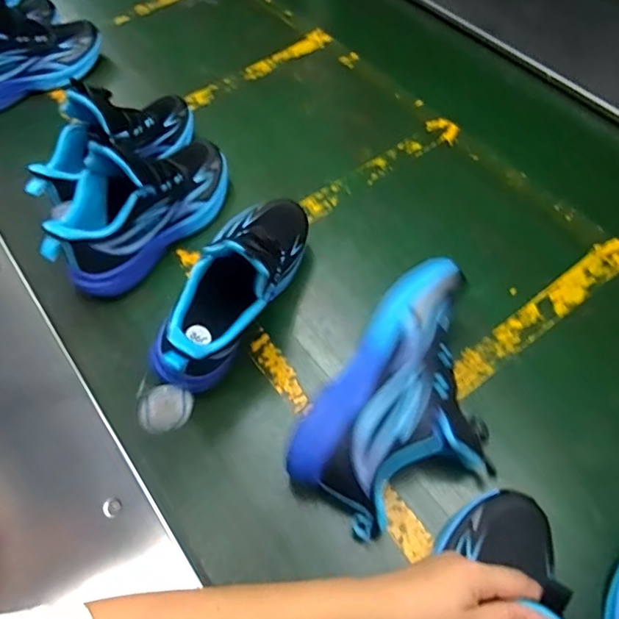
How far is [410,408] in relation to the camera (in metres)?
0.490

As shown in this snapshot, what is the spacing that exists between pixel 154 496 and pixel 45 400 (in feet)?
0.520

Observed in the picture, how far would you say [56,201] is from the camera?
0.654m

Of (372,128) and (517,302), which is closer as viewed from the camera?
(517,302)

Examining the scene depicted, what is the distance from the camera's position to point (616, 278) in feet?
2.125

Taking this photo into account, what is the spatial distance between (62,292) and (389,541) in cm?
49.7

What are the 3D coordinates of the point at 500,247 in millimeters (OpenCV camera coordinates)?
(242, -79, 676)

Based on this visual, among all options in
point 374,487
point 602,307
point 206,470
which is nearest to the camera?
point 374,487

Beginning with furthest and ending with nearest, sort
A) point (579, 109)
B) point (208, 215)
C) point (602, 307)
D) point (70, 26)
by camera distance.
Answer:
1. point (70, 26)
2. point (579, 109)
3. point (208, 215)
4. point (602, 307)

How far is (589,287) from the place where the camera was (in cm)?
64.2

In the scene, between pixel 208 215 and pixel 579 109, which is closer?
pixel 208 215

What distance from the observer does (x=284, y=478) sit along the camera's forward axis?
0.548m

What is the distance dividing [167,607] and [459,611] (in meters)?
0.181

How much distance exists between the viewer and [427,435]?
18.54 inches

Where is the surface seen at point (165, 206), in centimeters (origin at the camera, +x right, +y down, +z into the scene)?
(-17.7, -12.6, 65.3)

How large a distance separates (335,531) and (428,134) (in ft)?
1.875

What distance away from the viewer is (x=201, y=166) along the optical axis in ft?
2.315

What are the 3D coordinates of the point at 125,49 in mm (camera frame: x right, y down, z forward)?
(-329, -465, 953)

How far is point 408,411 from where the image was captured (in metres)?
0.488

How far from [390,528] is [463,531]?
2.94 inches

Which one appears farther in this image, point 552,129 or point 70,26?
point 70,26

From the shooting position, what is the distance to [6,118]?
0.861 metres

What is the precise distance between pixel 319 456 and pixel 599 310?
38.4cm
